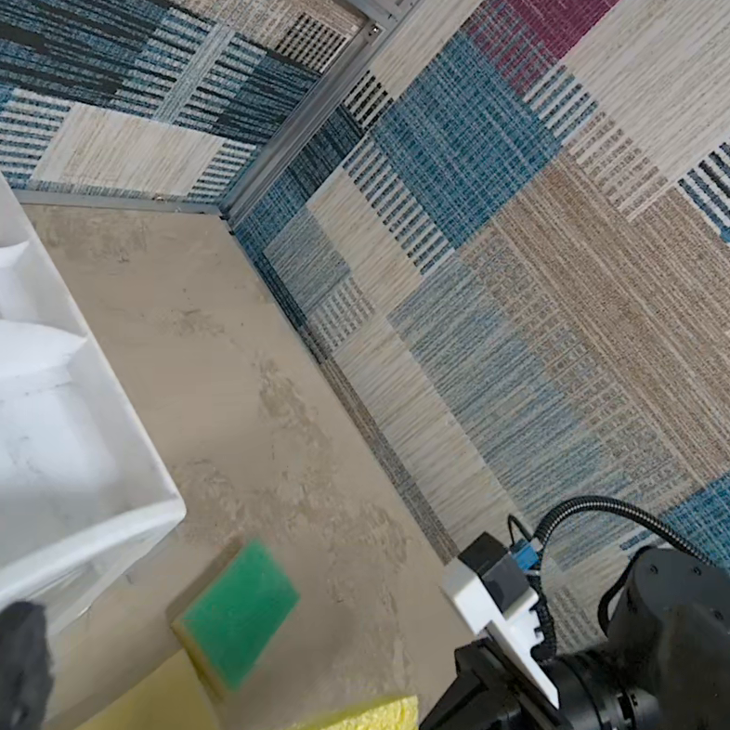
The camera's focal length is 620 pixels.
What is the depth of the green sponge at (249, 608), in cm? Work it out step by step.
Physical size ≈ 11.4 cm
Edge pixels: (195, 664), (284, 573)
Apparent size = √((284 - 195)² + (664 - 573)²) = 127 px
Depth = focal length × physical size / apparent size = 620 × 11.4 / 127 = 55.7 cm
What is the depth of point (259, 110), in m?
0.883
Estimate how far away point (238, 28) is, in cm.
73.3
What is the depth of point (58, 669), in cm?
42.3
